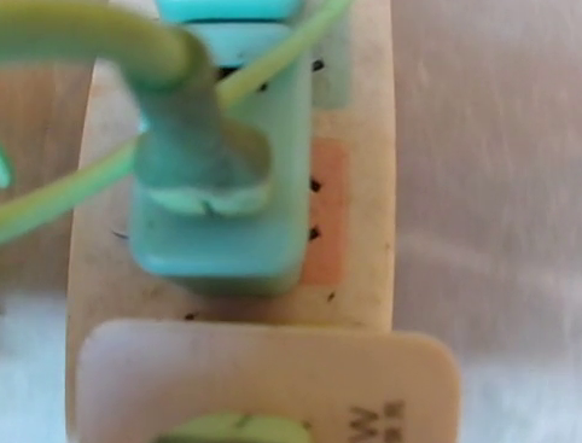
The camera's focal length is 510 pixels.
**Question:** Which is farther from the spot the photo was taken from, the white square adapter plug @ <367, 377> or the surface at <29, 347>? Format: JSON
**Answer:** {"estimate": "surface at <29, 347>"}

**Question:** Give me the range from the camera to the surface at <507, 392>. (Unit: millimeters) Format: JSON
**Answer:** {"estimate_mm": 144}

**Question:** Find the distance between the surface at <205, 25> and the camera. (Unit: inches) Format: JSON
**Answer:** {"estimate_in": 3.2}

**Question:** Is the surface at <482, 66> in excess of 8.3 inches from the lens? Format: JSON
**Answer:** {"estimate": false}

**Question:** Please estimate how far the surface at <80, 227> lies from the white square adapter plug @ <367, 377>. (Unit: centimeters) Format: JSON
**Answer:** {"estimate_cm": 8.4}

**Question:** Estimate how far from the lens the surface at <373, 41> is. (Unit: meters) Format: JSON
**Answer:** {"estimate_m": 0.115}

